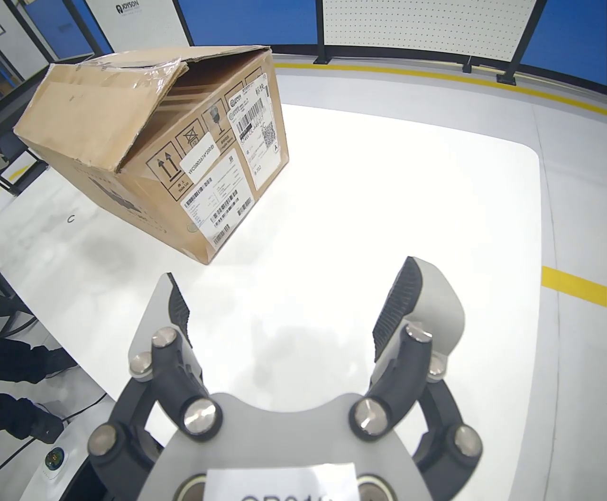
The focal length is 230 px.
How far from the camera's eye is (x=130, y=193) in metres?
0.211

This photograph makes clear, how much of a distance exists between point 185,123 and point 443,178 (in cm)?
34.9

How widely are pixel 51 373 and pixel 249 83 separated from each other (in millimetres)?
1435

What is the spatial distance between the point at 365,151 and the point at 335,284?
25.0 cm

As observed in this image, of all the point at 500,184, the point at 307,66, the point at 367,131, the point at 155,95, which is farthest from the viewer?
the point at 307,66

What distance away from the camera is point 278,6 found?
1823 millimetres

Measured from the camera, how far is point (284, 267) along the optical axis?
30.2 cm

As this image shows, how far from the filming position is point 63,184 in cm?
48.2

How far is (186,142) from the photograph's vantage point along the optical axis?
22.0 cm

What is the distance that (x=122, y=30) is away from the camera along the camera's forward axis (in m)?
2.321

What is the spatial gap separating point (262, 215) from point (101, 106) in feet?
0.707

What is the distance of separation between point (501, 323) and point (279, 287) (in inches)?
9.70

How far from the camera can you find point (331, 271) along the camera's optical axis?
0.290m

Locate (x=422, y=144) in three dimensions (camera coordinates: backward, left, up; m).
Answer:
(-0.376, -0.213, 0.182)

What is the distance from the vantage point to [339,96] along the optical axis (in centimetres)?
170.8

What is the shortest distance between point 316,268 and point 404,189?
0.184 m

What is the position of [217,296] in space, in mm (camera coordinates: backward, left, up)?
(-295, 102, -58)

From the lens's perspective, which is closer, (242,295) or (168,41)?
(242,295)

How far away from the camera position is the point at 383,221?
315 mm

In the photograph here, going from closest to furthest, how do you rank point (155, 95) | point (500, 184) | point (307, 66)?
point (155, 95) → point (500, 184) → point (307, 66)

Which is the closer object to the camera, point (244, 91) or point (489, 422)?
point (489, 422)

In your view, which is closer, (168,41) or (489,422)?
(489,422)

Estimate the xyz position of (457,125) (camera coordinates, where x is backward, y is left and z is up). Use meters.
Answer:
(-1.374, -1.017, 0.800)
